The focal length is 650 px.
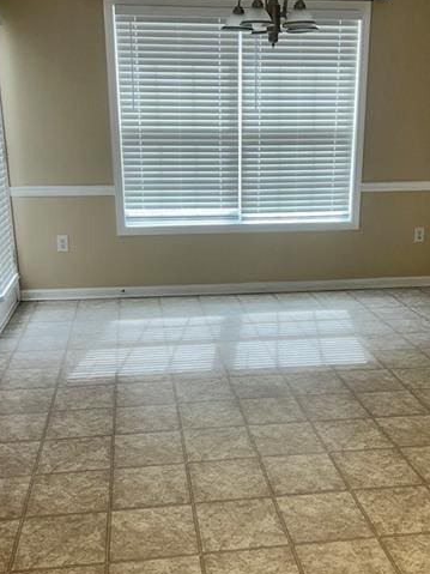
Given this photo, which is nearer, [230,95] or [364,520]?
[364,520]

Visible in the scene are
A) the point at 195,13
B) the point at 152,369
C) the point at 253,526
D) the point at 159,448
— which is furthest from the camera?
the point at 195,13

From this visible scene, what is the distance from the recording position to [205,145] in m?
4.96

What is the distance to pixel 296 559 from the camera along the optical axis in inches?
81.4

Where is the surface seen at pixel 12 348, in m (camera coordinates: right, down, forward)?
(-1.25, 0.38, 4.05)

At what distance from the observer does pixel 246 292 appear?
5.21 m

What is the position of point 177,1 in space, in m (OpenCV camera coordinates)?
(-0.26, -1.99, 4.65)

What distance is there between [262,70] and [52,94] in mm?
1537

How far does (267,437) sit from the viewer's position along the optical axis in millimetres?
2875

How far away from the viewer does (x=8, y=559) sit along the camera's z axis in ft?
6.92

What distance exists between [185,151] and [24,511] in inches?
126

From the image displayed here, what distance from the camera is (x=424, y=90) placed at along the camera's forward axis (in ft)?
16.4

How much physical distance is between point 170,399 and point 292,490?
1.01m

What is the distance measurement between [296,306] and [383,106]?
1674mm

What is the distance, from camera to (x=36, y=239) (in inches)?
195

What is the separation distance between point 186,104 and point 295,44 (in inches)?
36.1

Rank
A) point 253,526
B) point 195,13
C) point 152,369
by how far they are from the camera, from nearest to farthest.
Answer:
point 253,526 < point 152,369 < point 195,13

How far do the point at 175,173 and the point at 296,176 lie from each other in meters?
0.94

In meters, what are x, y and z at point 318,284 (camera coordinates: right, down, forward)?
(0.84, -0.02, 5.27)

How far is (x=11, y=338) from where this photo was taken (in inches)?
166

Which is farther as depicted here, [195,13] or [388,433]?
[195,13]

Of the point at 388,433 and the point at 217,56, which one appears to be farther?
the point at 217,56

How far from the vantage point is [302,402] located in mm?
3227
